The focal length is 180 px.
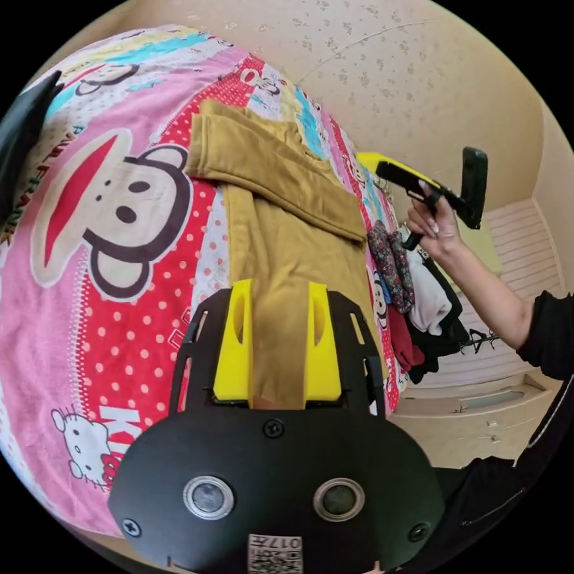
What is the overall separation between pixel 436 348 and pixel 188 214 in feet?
4.426

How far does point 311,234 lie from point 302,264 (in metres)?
0.109

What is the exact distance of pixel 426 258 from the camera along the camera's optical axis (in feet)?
2.806

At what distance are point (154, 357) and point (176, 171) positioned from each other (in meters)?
0.304

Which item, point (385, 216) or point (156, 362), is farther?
point (385, 216)

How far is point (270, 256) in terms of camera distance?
1.173ft

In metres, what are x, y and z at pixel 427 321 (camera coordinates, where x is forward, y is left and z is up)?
(0.795, -0.754, -0.180)

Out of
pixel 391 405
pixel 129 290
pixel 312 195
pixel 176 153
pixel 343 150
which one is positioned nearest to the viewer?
pixel 129 290

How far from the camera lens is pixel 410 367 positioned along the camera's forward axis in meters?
0.896

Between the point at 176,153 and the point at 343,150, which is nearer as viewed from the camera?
the point at 176,153

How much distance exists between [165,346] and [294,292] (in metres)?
0.257

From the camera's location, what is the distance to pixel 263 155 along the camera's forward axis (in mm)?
362

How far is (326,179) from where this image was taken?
566 mm

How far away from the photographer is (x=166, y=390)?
0.590ft

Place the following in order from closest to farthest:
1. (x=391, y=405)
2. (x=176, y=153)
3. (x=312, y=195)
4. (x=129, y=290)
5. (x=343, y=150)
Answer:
(x=129, y=290) < (x=176, y=153) < (x=312, y=195) < (x=391, y=405) < (x=343, y=150)

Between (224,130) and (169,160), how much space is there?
136 millimetres

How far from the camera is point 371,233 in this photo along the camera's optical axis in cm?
85.9

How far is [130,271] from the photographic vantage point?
185 millimetres

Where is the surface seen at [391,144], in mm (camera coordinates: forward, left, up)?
(1367, -1112, 1491)

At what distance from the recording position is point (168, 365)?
193 mm

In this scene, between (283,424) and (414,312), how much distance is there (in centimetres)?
107.9

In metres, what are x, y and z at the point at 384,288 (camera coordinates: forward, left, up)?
(0.887, -0.517, -0.010)

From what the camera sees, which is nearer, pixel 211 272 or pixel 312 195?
pixel 211 272
